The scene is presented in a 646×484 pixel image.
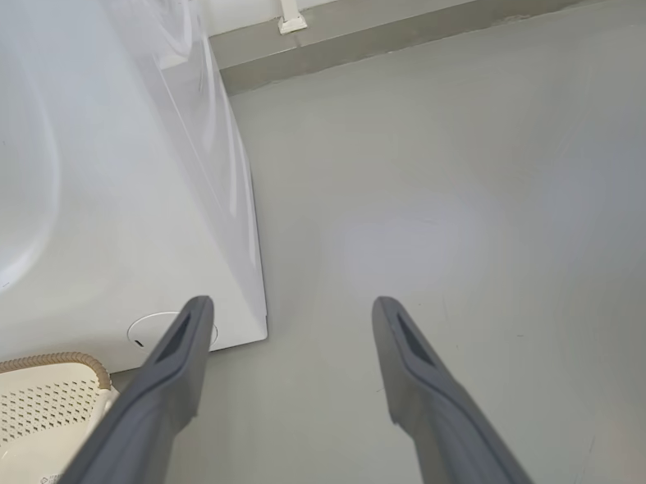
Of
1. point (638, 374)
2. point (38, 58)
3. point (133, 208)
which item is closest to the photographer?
point (38, 58)

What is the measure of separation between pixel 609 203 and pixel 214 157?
55.2 centimetres

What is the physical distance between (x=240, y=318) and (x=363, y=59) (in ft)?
2.546

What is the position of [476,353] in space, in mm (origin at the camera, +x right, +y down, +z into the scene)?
(181, 132, 489)

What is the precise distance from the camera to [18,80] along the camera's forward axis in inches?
9.89

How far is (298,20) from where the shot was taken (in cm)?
96.5

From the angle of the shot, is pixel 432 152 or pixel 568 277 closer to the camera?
pixel 568 277

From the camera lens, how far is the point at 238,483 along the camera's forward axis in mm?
432

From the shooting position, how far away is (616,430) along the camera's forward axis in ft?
1.362

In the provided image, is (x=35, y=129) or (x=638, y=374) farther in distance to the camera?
(x=638, y=374)

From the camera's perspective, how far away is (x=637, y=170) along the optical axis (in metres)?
0.634

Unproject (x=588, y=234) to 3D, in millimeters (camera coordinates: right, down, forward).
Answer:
(361, -10, 575)

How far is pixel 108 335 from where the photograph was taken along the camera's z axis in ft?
1.493

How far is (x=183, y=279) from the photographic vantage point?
1.337ft

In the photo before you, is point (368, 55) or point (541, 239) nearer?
point (541, 239)

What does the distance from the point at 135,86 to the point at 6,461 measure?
1.774 ft

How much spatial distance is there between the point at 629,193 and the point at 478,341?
33.4cm

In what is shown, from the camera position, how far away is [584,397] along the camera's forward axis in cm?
44.1

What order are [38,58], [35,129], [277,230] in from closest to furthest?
[38,58]
[35,129]
[277,230]

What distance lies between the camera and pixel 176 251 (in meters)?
0.377

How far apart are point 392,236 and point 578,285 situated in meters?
0.241

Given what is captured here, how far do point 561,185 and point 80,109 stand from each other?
64.8 cm

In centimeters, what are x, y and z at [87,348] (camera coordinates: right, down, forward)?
(-28.7, 13.2, 46.7)
